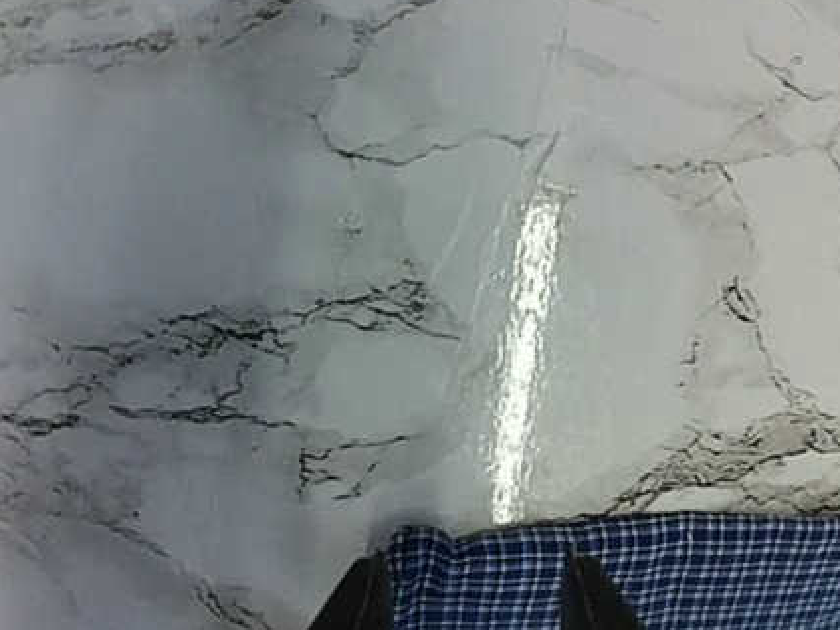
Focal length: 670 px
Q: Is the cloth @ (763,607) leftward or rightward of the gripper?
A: Right.
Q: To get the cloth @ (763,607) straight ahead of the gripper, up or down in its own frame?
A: Down.
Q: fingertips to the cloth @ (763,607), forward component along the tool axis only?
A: Approximately 4 cm.
